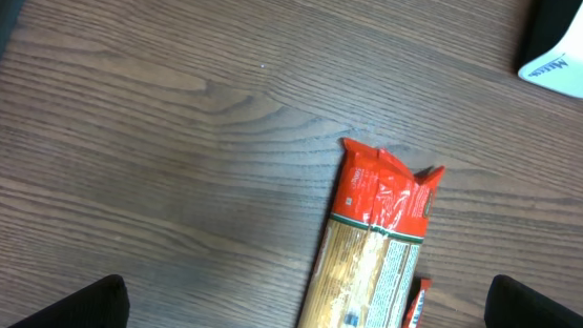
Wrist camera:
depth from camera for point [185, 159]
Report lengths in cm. Roughly 28.9 cm
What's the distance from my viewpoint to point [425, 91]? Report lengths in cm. Roughly 31.0 cm
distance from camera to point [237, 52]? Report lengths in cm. Roughly 29.4 cm
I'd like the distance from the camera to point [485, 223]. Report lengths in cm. Roughly 31.5 cm
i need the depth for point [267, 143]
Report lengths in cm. Roughly 29.6 cm
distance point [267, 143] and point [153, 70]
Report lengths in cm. Roughly 11.1 cm
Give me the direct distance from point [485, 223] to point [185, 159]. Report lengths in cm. Roughly 28.1 cm
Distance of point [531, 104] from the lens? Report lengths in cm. Roughly 32.0 cm
